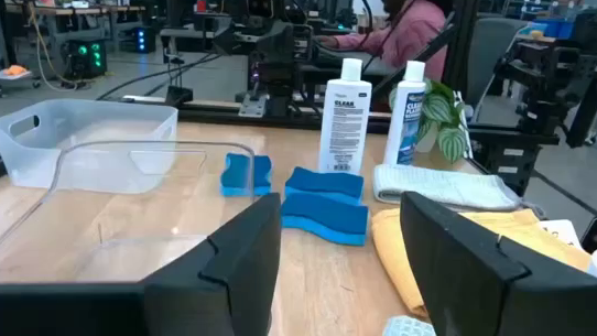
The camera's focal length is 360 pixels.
What is the projected distance from the fingertips to the white bottle @ (x=348, y=91) along the approach direction?
Depth-wise, along the approach, the white bottle @ (x=348, y=91) lies in front of the fingers by 37.8 cm.
62 cm forward along the gripper axis — would that still leave it short of the wavy blue sponge @ (x=336, y=186)? Answer yes or no.
No.
Should the end effector go left or right so it's aligned with the white bottle @ (x=348, y=91)?
To grasp the white bottle @ (x=348, y=91), the jaws have to slide right.
